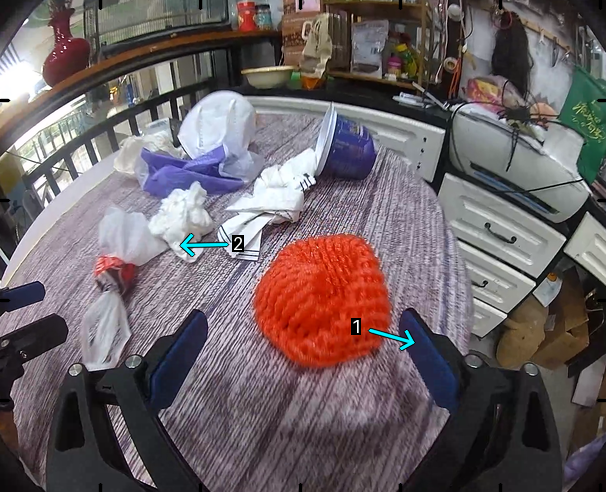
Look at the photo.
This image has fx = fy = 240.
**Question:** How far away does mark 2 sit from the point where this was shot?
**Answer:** Mark 2 sits about 19.0 centimetres away.

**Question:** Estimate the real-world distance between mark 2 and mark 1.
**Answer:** My estimate is 18.7 centimetres.

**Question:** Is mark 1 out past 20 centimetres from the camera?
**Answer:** No

